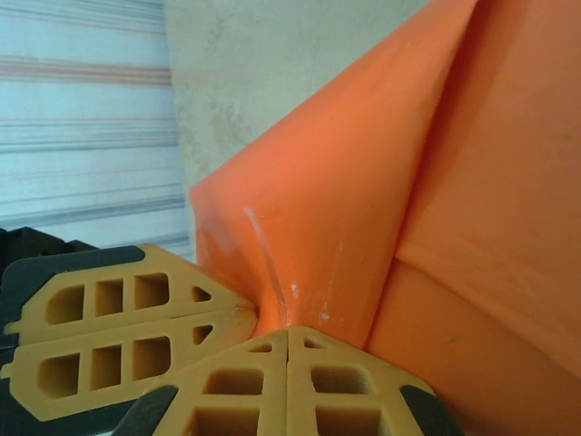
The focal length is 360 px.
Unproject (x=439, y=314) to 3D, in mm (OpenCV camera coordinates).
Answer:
(26, 17, 62)

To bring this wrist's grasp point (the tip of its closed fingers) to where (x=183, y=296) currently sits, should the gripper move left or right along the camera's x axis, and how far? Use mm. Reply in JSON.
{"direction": "left", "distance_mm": 32}

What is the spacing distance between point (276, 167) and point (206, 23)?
17.68 inches

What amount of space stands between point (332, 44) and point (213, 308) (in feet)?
0.800

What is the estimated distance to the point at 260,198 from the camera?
0.097 metres

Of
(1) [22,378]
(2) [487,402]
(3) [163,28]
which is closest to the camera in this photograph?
(2) [487,402]

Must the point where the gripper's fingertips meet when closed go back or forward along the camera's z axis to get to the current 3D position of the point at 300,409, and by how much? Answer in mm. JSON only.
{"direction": "back", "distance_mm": 36}

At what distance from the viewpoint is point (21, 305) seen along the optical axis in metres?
0.100

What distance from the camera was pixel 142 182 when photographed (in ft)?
2.091

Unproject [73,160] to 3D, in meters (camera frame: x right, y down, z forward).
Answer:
(-0.348, -0.090, 0.574)

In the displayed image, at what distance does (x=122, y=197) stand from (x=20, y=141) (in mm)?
165

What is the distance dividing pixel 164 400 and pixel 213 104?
1.510 feet

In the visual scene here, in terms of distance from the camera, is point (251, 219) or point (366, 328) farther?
point (251, 219)

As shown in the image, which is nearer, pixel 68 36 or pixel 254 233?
pixel 254 233

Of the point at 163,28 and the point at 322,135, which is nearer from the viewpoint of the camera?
the point at 322,135

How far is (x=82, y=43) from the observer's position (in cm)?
55.9

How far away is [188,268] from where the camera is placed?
0.361 feet

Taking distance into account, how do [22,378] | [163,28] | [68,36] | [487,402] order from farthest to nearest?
[163,28]
[68,36]
[22,378]
[487,402]

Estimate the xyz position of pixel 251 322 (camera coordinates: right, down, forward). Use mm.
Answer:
(-11, 32, 107)

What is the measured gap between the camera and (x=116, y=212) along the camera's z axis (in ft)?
2.037

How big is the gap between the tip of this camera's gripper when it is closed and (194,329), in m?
0.029

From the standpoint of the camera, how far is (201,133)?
1.733ft

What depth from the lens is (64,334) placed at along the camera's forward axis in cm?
9.7

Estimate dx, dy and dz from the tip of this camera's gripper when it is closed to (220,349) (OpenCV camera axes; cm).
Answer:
(-2.0, 0.4, 0.7)

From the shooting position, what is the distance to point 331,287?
0.261ft

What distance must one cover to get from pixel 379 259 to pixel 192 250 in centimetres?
66.7

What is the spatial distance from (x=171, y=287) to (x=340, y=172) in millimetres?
64
